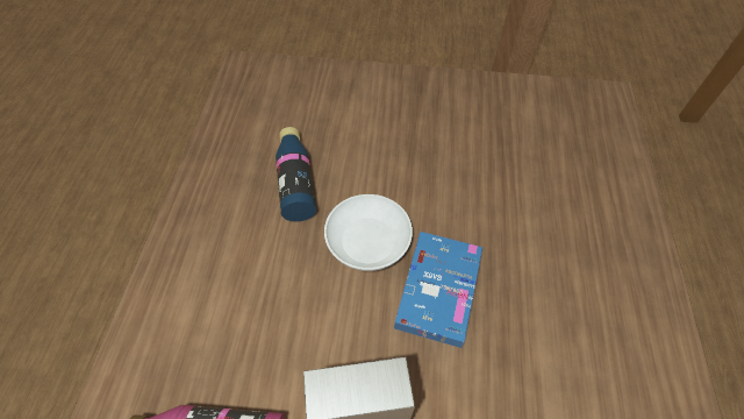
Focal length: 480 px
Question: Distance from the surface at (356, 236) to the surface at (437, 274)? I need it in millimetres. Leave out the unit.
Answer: 127

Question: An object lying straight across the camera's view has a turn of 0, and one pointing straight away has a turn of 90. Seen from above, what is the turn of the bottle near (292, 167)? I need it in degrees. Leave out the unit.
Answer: 80

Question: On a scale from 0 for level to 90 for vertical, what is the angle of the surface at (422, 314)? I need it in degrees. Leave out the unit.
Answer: 0

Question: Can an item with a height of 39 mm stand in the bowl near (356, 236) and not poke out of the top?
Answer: No.

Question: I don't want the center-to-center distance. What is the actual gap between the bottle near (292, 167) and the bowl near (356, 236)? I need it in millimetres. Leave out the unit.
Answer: 23

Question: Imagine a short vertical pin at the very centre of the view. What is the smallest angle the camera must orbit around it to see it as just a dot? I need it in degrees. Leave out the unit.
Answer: 34

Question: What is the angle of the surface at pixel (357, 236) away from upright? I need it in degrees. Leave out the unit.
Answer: 90

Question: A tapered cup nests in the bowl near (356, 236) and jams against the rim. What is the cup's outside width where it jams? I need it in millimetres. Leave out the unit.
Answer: 112

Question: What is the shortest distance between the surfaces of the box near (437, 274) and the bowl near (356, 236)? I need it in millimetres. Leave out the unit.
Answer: 9

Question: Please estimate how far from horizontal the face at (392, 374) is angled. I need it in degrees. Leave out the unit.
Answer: 0

